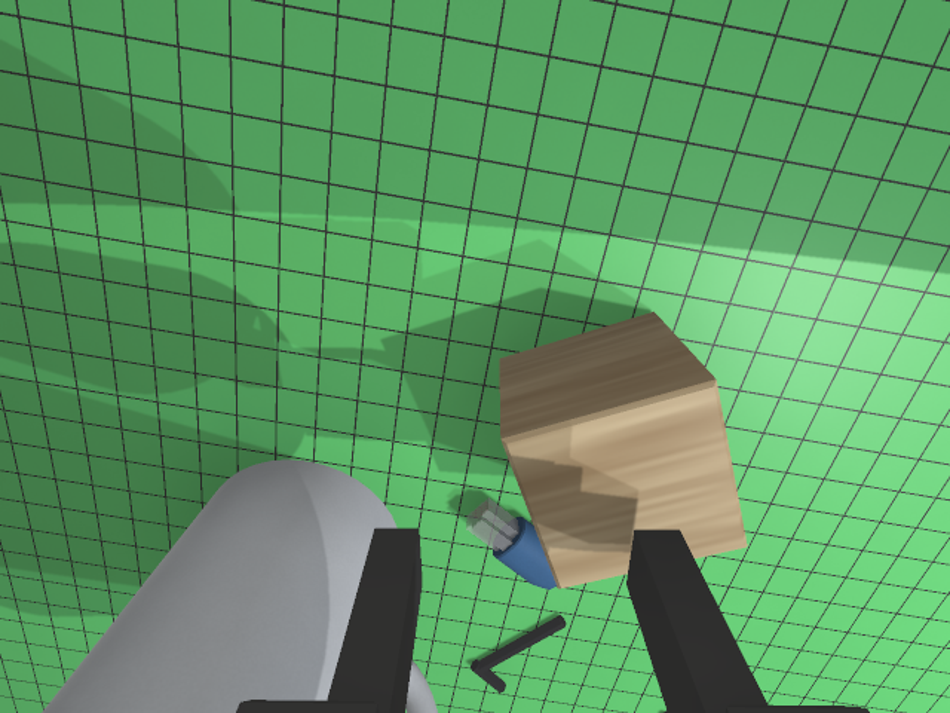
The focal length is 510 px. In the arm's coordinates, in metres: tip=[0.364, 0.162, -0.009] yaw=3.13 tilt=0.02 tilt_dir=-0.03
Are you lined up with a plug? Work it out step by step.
Plug: pixel (511, 542)
Spot straight below the gripper: (515, 424)
Offset right in the image ≈ -0.002 m
Offset up in the image ≈ -0.040 m
Image right, in the arm's axes = (cos(yaw), sin(yaw)) = (cos(3.13), sin(3.13)) = (-1.000, 0.012)
Image up, in the arm's axes = (-sin(yaw), cos(yaw)) = (-0.012, -1.000)
Move = offset right × image right + offset up × image up = -0.002 × (-1.000, 0.012) + (-0.040) × (-0.012, -1.000) = (0.002, 0.040) m
Target = tip + move = (0.364, 0.162) + (0.002, 0.040) = (0.366, 0.202) m
Length of the move = √(0.002² + 0.040²) = 0.040 m
Lined up (within 0.02 m)? 0.040 ≥ 0.02, so no
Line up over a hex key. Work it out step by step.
Hex key: pixel (514, 649)
Spot straight below the gripper: (515, 424)
Offset right in the image ≈ 0.001 m
Offset up in the image ≈ -0.105 m
Image right, in the arm's axes = (cos(yaw), sin(yaw)) = (cos(3.13), sin(3.13)) = (-1.000, 0.012)
Image up, in the arm's axes = (-sin(yaw), cos(yaw)) = (-0.012, -1.000)
Move = offset right × image right + offset up × image up = 0.001 × (-1.000, 0.012) + (-0.105) × (-0.012, -1.000) = (0.000, 0.105) m
Target = tip + move = (0.364, 0.162) + (0.000, 0.105) = (0.364, 0.267) m
Length of the move = √(0.000² + 0.105²) = 0.105 m
Lined up before moving (within 0.02 m)? 0.105 ≥ 0.02, so no
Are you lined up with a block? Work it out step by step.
Block: pixel (618, 447)
Spot straight below the gripper: (515, 424)
Offset right in the image ≈ 0.021 m
Offset up in the image ≈ 0.023 m, ignoring height (the point only appears below the landing spot because of the viewpoint)
Image right, in the arm's axes = (cos(yaw), sin(yaw)) = (cos(3.13), sin(3.13)) = (-1.000, 0.012)
Image up, in the arm's axes = (-sin(yaw), cos(yaw)) = (-0.012, -1.000)
Move = offset right × image right + offset up × image up = 0.021 × (-1.000, 0.012) + 0.023 × (-0.012, -1.000) = (-0.021, -0.023) m
Target = tip + move = (0.364, 0.162) + (-0.021, -0.023) = (0.343, 0.139) m
Length of the move = √((-0.021)² + (-0.023)²) = 0.031 m
Lined up (within 0.02 m)? 0.031 ≥ 0.02, so no
